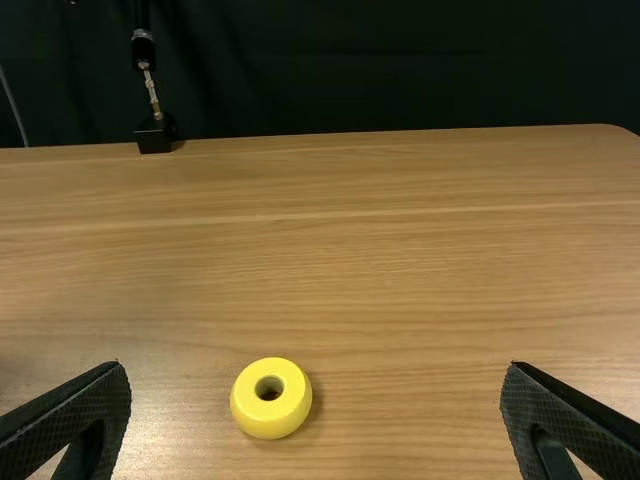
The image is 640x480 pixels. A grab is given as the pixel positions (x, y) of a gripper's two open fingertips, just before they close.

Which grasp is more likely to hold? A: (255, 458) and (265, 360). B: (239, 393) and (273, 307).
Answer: A

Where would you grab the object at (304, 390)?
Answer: [[216, 419], [328, 391]]

